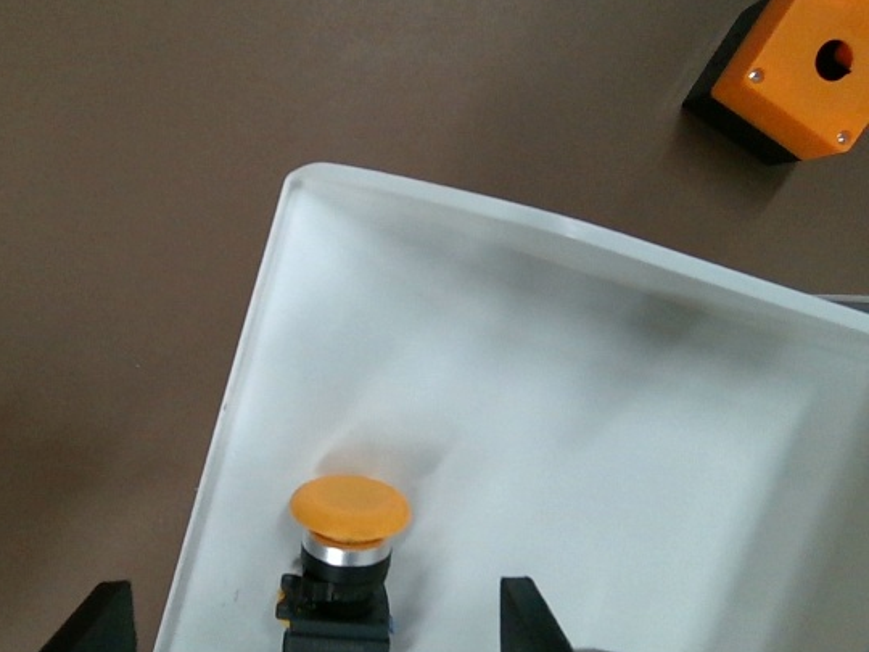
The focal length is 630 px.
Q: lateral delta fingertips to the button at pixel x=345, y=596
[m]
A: Right 0.007 meters
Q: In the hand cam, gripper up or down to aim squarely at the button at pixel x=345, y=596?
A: Down
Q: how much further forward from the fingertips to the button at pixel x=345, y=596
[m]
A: 0.041 meters
